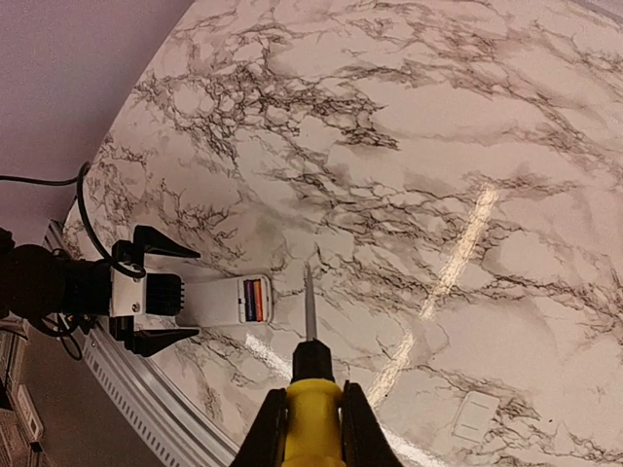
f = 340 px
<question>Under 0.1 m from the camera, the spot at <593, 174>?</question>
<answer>no</answer>
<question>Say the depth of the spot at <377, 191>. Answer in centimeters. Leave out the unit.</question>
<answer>33.7</answer>
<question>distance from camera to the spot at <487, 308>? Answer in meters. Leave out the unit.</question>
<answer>0.271</answer>
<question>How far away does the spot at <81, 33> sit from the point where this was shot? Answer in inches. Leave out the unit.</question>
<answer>19.4</answer>
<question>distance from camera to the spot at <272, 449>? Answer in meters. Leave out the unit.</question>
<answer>0.062</answer>
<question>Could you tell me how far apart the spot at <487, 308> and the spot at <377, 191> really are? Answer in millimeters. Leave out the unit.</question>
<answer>160</answer>
